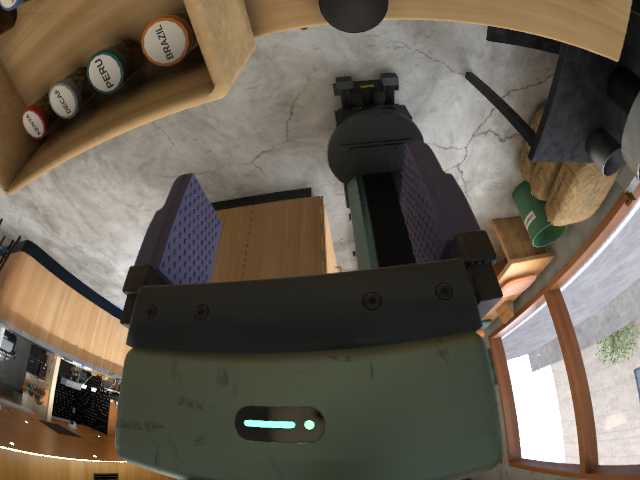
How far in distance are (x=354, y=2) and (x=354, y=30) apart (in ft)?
0.086

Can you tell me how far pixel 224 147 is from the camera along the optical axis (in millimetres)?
1365

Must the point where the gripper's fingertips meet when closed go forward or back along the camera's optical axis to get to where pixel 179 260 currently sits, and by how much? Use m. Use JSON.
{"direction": "back", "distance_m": 0.028}

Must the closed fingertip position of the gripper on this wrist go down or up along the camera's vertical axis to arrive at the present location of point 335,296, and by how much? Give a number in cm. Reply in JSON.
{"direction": "down", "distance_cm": 3.9}

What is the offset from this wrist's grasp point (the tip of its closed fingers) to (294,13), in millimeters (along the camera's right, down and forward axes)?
(-17, -205, 91)

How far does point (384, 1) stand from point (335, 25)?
0.047 meters

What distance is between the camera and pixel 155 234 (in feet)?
0.312

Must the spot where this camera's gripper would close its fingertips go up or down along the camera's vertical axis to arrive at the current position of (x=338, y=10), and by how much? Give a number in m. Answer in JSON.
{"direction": "up", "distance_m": 0.162}

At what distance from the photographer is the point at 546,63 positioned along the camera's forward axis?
0.888 m

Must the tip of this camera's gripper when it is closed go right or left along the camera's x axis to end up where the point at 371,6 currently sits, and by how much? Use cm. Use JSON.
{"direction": "right", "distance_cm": 5.1}

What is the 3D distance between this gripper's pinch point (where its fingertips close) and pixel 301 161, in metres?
1.403

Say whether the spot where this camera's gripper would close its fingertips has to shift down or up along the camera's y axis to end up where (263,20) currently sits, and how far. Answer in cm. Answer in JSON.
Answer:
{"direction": "up", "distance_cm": 20.1}

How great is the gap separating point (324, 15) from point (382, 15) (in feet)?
0.159

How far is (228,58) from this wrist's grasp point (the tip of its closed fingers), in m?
0.129

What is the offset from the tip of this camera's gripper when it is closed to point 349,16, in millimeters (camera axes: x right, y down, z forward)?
(33, -160, 51)

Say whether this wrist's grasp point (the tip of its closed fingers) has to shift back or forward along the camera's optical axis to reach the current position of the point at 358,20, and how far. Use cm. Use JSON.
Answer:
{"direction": "forward", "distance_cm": 5.4}

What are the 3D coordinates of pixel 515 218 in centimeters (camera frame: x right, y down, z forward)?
(155.9, -17.1, 185.5)

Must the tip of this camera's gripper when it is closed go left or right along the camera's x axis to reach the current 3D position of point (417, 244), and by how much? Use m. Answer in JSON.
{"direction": "right", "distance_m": 0.050}

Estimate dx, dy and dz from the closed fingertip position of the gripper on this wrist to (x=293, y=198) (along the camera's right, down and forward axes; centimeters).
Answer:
(-14.4, -21.3, 146.4)

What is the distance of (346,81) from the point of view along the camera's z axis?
104.7 centimetres
